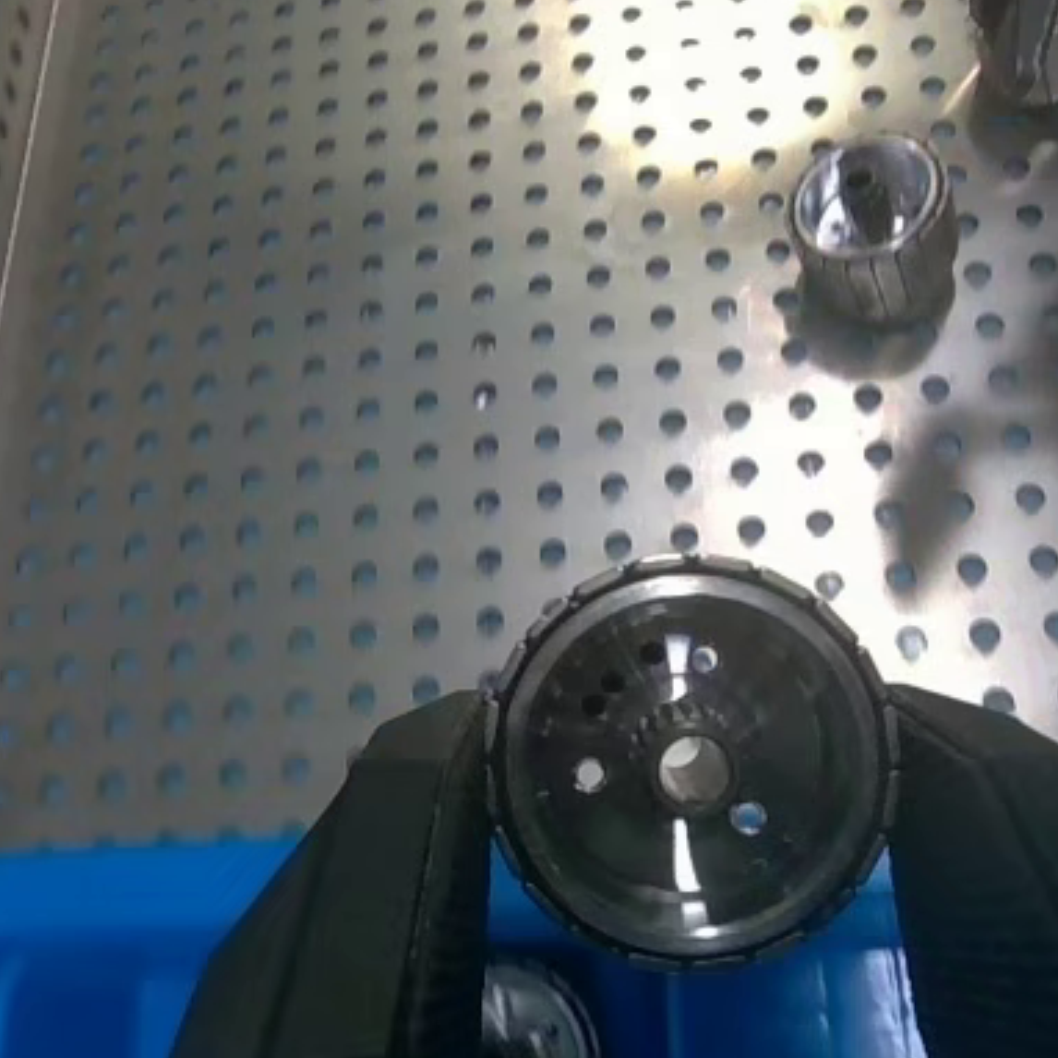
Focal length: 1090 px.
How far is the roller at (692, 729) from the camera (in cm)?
9.9
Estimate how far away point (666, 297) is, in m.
0.269
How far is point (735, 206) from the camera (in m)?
0.275
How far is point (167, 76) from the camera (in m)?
0.335
